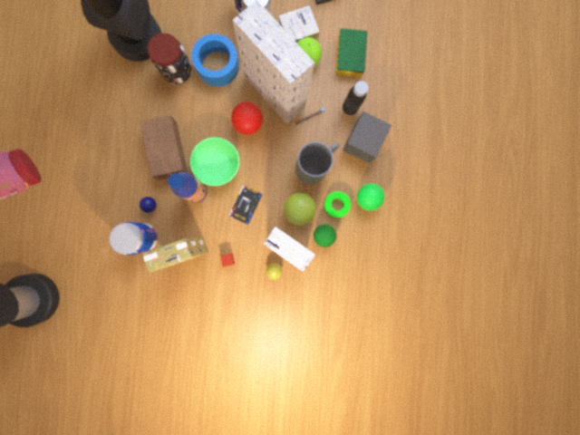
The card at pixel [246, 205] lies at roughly 815 millimeters from the camera.
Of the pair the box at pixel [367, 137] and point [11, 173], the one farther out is the box at pixel [367, 137].
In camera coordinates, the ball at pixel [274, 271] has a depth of 771 millimeters.
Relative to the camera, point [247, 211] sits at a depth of 814 millimeters.
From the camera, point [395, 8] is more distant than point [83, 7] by 172 millimeters.
